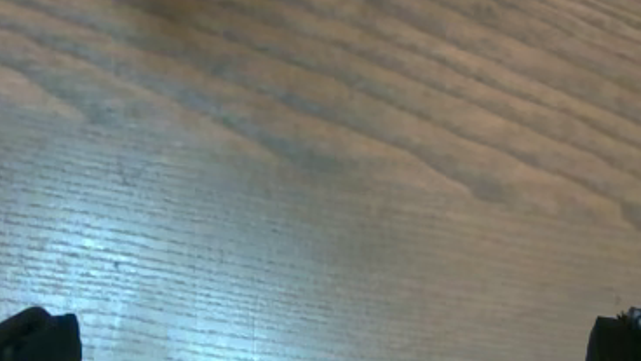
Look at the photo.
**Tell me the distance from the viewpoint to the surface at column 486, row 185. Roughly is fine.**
approximately 25 cm

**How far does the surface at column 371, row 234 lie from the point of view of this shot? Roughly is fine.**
approximately 24 cm

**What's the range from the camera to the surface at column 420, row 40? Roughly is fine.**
approximately 23 cm

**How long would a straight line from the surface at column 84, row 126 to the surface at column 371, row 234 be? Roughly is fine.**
approximately 12 cm

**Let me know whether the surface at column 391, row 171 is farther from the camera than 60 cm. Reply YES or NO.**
NO

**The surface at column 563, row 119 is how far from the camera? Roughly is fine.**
approximately 25 cm

